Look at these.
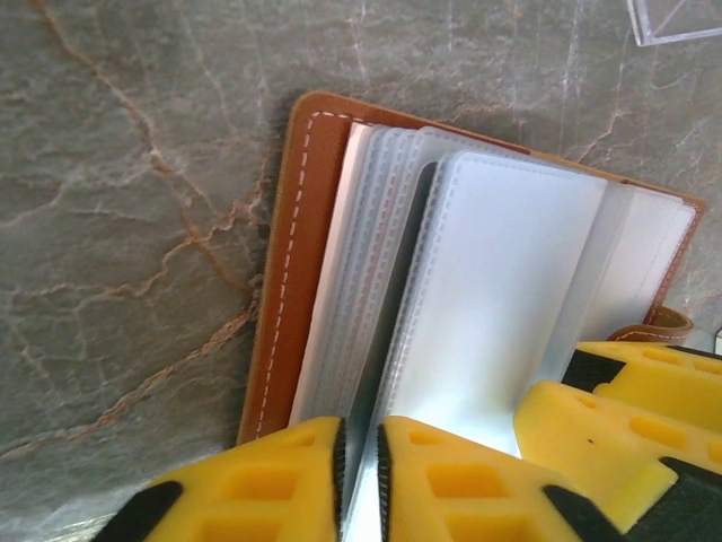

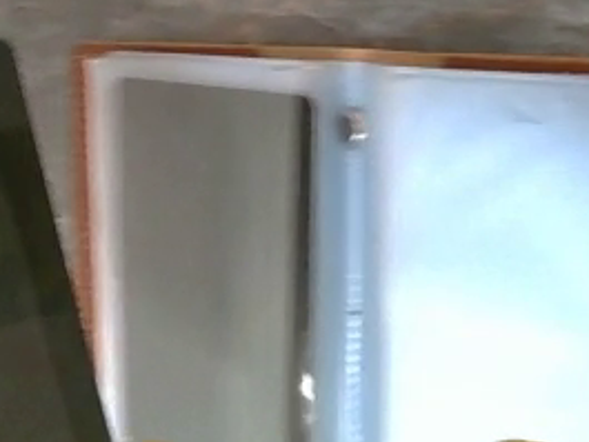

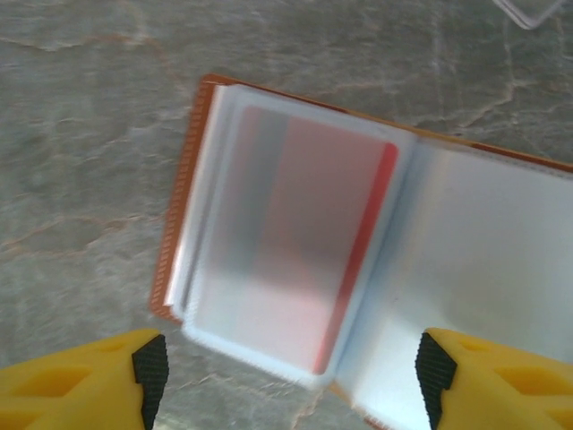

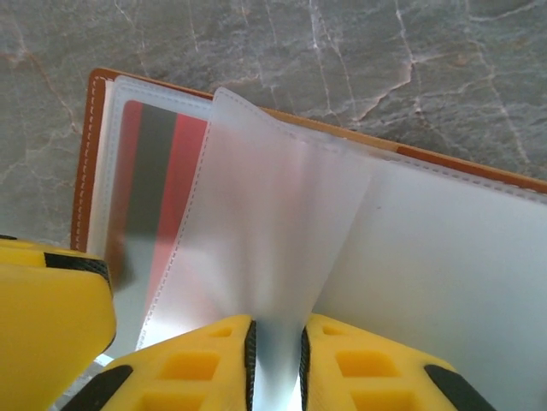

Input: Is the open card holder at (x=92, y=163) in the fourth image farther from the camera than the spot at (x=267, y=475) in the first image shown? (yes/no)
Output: yes
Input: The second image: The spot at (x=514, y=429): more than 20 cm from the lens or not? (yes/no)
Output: no
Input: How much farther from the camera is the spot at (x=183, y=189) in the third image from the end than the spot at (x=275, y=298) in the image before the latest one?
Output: 6.2 cm
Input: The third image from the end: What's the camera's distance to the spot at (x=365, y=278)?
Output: 15.7 cm
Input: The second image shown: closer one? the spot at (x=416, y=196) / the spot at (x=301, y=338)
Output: the spot at (x=416, y=196)
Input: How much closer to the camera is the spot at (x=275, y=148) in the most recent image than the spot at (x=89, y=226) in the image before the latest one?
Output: 7.8 cm
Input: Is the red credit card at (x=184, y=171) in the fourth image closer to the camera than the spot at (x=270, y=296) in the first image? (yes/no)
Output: no
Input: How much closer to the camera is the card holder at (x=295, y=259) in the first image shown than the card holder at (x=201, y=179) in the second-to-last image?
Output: 5.9 cm
